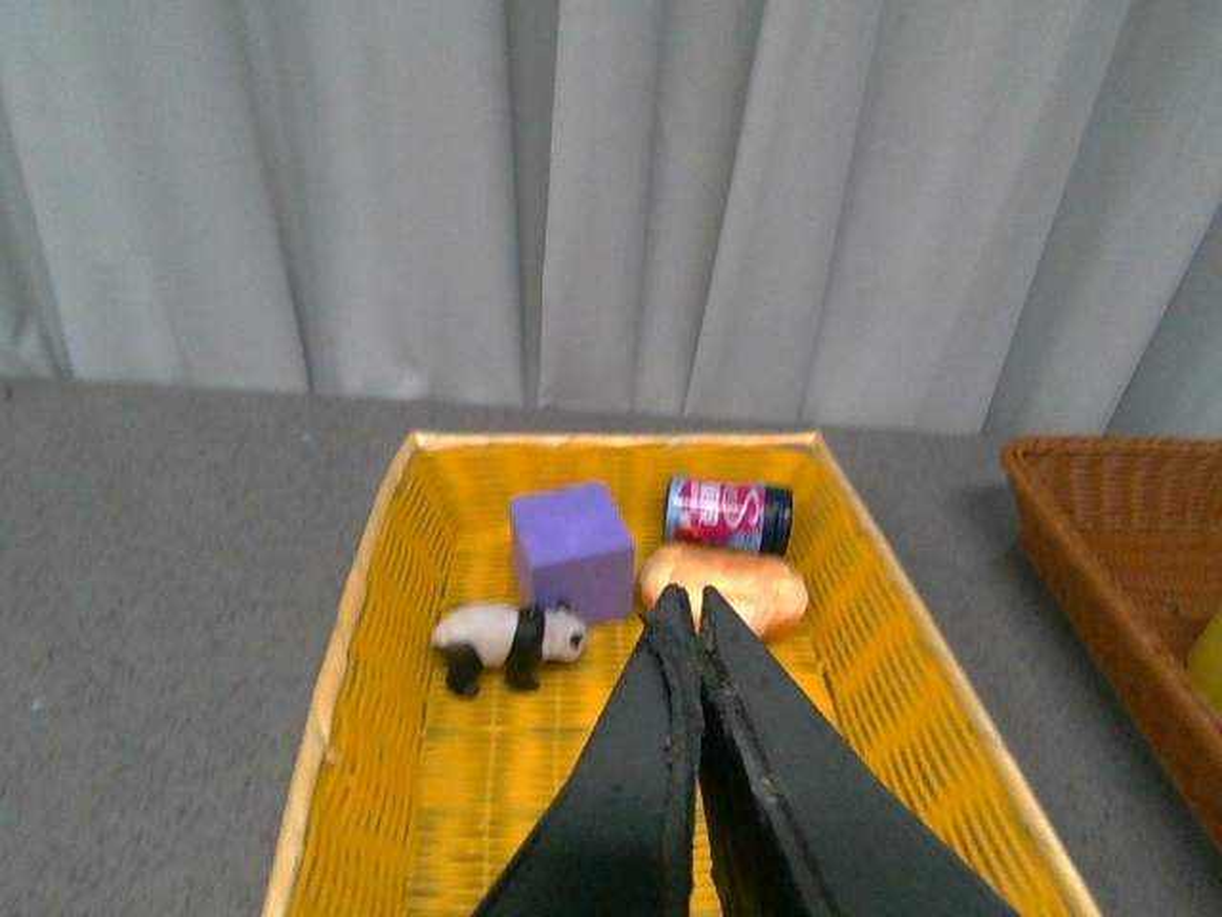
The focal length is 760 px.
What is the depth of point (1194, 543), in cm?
53.4
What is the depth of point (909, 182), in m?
0.547
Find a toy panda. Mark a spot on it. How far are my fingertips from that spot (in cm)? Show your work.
Where the fingertips would meet: at (687, 608), depth ≈ 10.2 cm
Toy panda: at (489, 635), depth ≈ 38.5 cm
Ahead = object depth - fingertip depth = 38.5 - 10.2 = 28.3 cm
Right of the fingertips ≈ -7.1 cm
Down from the fingertips ≈ 6.5 cm
Total distance = √(ahead² + right² + down²) = √(28.3² + (-7.1)² + 6.5²) = 29.9 cm
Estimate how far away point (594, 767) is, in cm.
6.7
